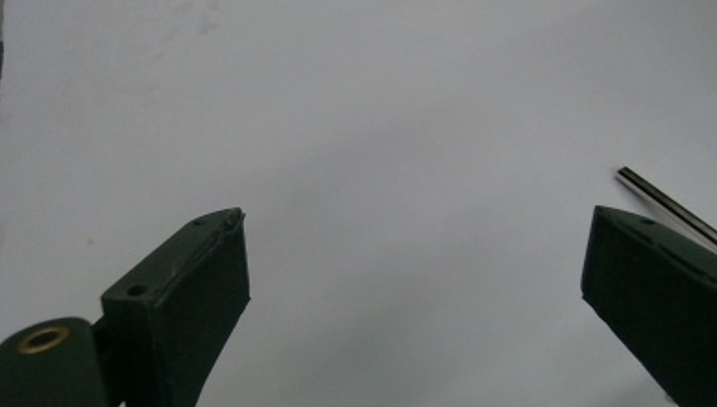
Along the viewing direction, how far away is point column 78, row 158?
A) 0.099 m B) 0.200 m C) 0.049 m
B
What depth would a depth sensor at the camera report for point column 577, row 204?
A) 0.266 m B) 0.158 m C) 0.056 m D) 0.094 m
B
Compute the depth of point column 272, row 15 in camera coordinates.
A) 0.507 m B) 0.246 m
B
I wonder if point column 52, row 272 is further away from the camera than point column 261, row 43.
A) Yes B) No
B
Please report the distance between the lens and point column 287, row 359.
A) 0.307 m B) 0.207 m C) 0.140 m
C
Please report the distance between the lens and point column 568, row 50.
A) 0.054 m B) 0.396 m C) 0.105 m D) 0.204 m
D
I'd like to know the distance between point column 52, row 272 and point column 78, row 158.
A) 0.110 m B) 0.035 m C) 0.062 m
C
